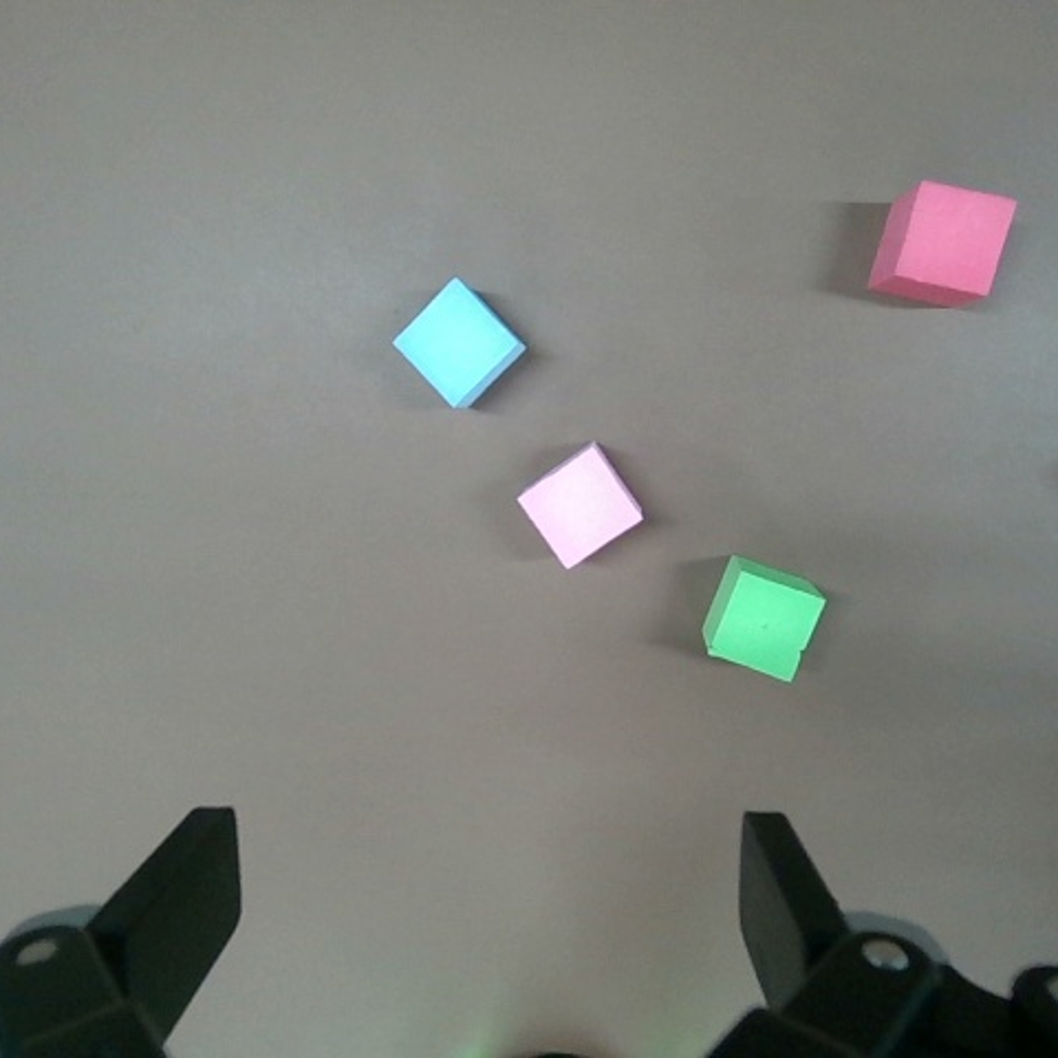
For the light blue cube @ (459,347), the width is 6.4 centimetres.
Straight-line distance, the green block @ (763,616) to the light blue cube @ (459,347): 27.0 centimetres.
